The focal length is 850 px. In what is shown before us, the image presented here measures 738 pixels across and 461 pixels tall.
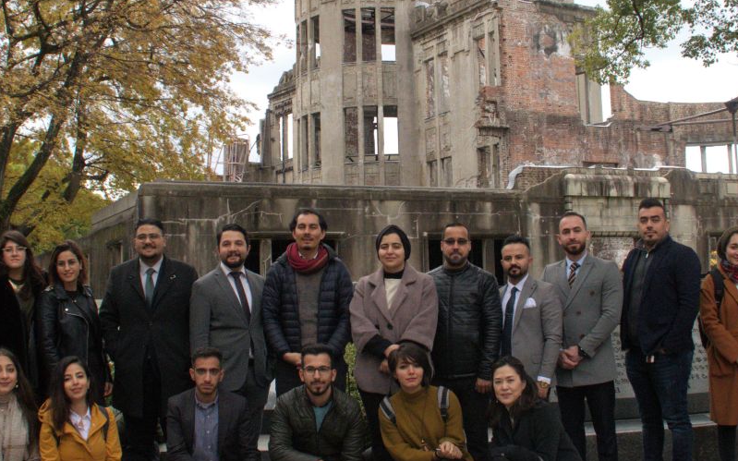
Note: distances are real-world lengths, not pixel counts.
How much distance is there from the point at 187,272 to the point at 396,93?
95.4 ft

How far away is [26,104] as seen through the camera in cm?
1701

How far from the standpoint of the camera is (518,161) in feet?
92.8

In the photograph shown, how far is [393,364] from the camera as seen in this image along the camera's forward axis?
5.75 metres

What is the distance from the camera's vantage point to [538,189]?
18.3 m

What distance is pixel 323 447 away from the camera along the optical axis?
5.71m

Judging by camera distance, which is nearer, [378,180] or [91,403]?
[91,403]

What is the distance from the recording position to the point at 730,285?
21.8 ft

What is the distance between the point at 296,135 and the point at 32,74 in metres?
19.8

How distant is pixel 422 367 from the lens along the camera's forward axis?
5600 mm

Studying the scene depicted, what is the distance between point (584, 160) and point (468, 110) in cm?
455

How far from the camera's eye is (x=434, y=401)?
568cm

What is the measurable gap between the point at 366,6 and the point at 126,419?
30.6 meters

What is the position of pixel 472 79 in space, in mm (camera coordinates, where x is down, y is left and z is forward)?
(-5510, -3785, 30989)

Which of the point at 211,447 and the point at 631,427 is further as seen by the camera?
the point at 631,427

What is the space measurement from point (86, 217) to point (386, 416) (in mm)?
19422

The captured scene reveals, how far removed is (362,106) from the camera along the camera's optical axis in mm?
35058

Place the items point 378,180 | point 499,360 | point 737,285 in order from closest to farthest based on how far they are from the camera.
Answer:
point 499,360 → point 737,285 → point 378,180

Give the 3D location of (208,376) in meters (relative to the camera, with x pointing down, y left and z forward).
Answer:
(0.98, 1.08, 5.73)

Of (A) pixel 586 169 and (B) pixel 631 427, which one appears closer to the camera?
(B) pixel 631 427

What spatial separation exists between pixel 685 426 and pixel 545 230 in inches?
476

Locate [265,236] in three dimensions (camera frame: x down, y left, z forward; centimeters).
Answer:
(10, 186, 1532)

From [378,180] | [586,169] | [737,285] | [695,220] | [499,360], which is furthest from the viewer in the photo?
[378,180]
